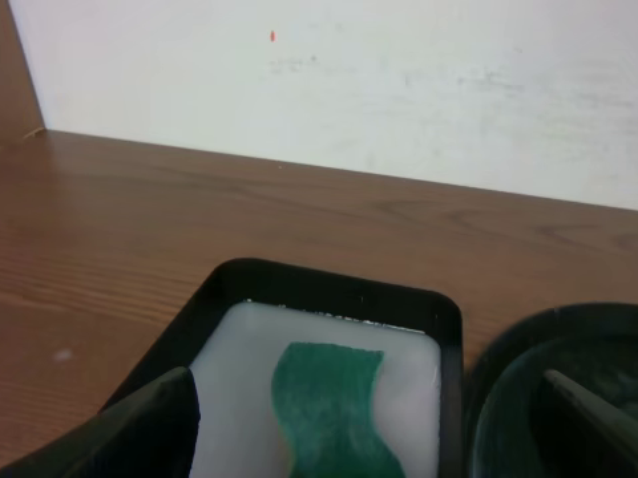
What is the forward (approach-axis) distance from the jaw tips to the sponge at pixel column 332, row 404? No need to be exact. Answer in a sentence.
The gripper's remaining advance to be level with the sponge at pixel column 332, row 404 is 0.11 meters.

Does the hand's line of travel pass the sponge at pixel column 332, row 404 at a distance of 0.05 meters or less? Yes or no?
no

